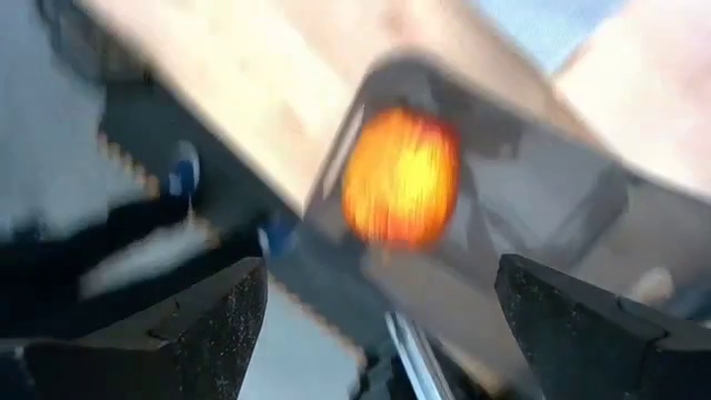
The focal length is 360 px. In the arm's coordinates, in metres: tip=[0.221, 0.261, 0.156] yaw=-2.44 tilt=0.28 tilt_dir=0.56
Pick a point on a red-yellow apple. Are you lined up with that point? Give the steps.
Red-yellow apple: pixel (400, 178)
Going straight down, the gripper lands at: (424, 175)
Offset right in the picture ≈ -0.014 m
Offset up in the picture ≈ -0.003 m
Picture right, in the arm's axes = (cos(yaw), sin(yaw)) = (cos(-2.44), sin(-2.44)) = (-0.764, -0.645)
Picture up, in the arm's axes = (-sin(yaw), cos(yaw)) = (0.645, -0.764)
Move = offset right × picture right + offset up × picture up = -0.014 × (-0.764, -0.645) + (-0.003) × (0.645, -0.764) = (0.009, 0.011) m
Goal = tip + move = (0.221, 0.261) + (0.009, 0.011) = (0.230, 0.272) m
Distance to move = √(0.009² + 0.011²) = 0.014 m
Lined up (within 0.02 m)? 0.014 < 0.02, so yes
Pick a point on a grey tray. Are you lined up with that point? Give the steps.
Grey tray: pixel (534, 200)
Going straight down, the gripper lands at: (424, 175)
Offset right in the picture ≈ 0.074 m
Offset up in the picture ≈ -0.027 m
Picture right, in the arm's axes = (cos(yaw), sin(yaw)) = (cos(-2.44), sin(-2.44)) = (-0.764, -0.645)
Picture up, in the arm's axes = (-sin(yaw), cos(yaw)) = (0.645, -0.764)
Move = offset right × picture right + offset up × picture up = 0.074 × (-0.764, -0.645) + (-0.027) × (0.645, -0.764) = (-0.074, -0.027) m
Goal = tip + move = (0.221, 0.261) + (-0.074, -0.027) = (0.147, 0.234) m
Distance to move = √((-0.074)² + (-0.027)²) = 0.079 m
Lined up (within 0.02 m)? 0.079 ≥ 0.02, so no
